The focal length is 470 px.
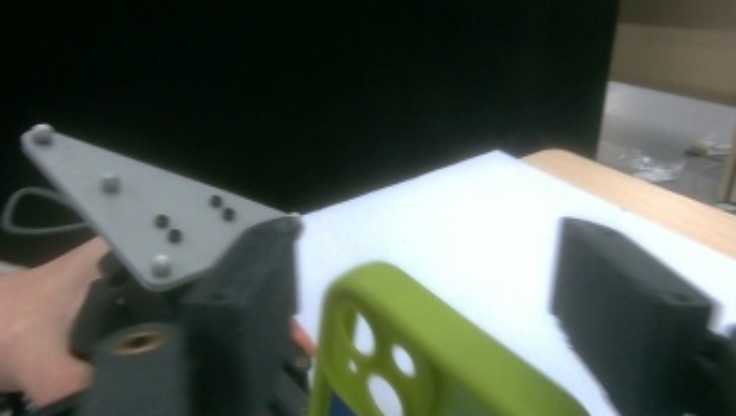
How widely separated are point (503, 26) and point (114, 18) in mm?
928

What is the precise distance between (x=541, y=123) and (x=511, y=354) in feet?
5.006

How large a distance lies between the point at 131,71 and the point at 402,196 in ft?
1.663

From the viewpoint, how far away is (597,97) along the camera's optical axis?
4.232 ft

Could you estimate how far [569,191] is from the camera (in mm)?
484

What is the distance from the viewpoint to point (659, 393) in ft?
0.235

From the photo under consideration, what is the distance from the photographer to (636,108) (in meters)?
2.385

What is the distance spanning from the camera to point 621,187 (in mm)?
508

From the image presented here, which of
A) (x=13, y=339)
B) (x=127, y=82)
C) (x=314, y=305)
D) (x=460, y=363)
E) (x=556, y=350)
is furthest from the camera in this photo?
(x=127, y=82)

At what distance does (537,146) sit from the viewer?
154.1 cm

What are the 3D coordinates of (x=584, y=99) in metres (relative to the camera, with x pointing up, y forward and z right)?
(0.312, 1.322, 0.624)

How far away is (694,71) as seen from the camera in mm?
1487

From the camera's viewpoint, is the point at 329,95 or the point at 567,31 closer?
the point at 329,95

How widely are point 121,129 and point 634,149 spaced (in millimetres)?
1969

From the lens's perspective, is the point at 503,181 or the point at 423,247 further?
the point at 503,181

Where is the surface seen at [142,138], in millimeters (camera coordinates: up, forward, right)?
(116, 790, -374)

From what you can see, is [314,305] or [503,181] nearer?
[314,305]

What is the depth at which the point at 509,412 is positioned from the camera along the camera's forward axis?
84 mm

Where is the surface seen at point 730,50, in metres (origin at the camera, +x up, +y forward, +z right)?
(0.478, 1.369, 1.098)

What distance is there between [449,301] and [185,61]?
2.105ft

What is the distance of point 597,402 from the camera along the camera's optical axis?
0.269 metres

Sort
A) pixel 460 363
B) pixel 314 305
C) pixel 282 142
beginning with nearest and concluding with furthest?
1. pixel 460 363
2. pixel 314 305
3. pixel 282 142
